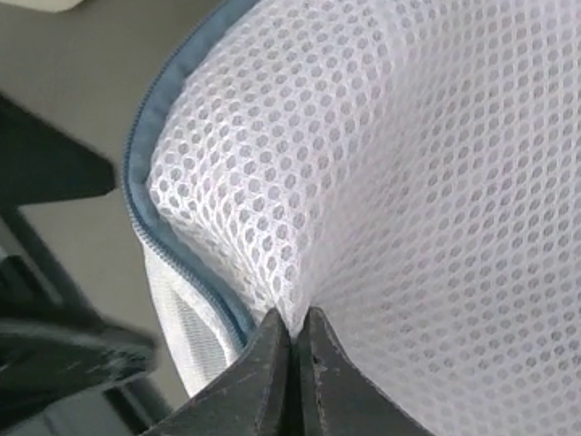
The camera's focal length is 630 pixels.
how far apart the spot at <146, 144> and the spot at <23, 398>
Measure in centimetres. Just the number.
8
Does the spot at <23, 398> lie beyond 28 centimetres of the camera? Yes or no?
no
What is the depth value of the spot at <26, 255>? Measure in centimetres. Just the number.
48
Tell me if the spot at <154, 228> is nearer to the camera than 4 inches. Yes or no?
no
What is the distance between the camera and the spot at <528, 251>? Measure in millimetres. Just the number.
161
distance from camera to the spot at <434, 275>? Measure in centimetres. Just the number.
16
